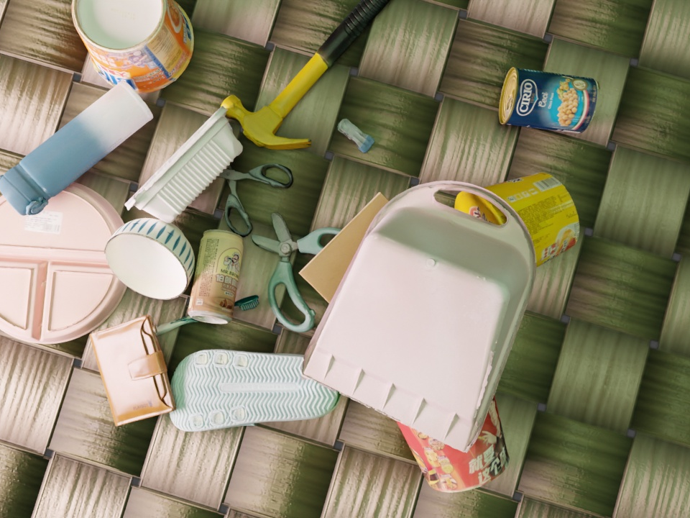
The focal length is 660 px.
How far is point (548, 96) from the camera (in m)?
0.85
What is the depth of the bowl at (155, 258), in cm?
87.2
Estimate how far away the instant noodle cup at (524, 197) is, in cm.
85.4
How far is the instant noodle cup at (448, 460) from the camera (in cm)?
83.4
